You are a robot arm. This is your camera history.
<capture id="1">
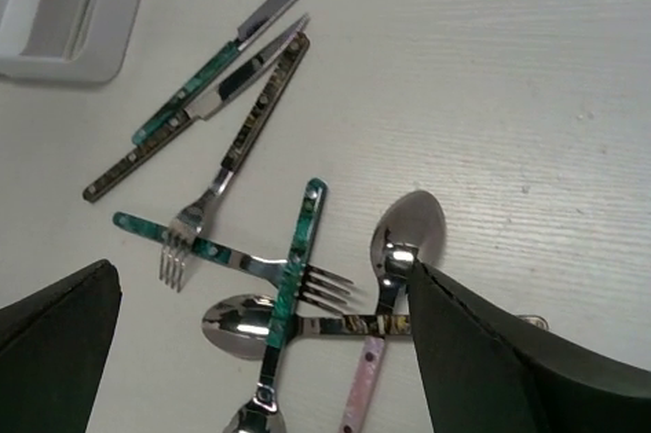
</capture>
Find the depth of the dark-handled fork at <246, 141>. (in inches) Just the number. 15.5
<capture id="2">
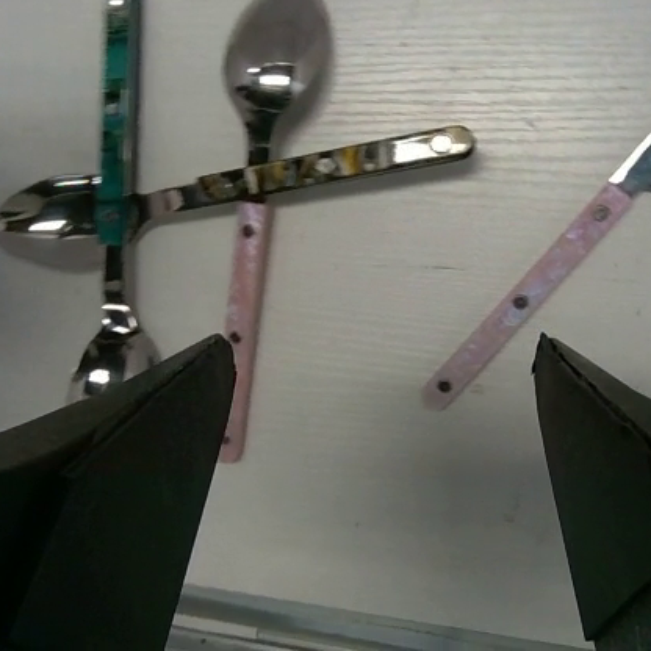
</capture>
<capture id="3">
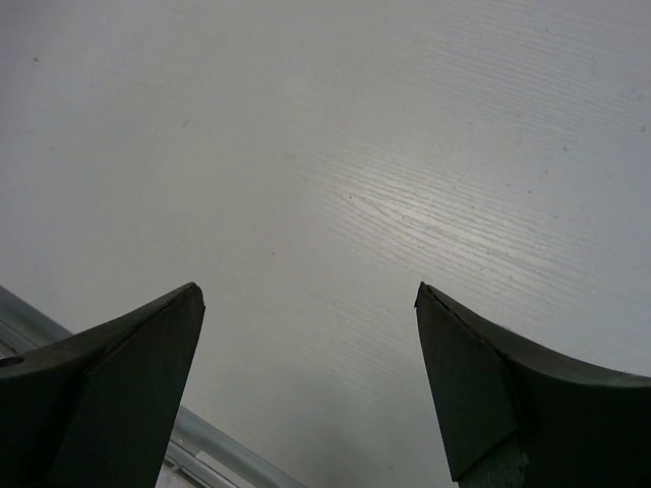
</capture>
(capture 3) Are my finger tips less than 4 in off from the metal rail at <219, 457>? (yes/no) no
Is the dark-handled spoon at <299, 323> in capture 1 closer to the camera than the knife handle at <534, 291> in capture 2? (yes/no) no
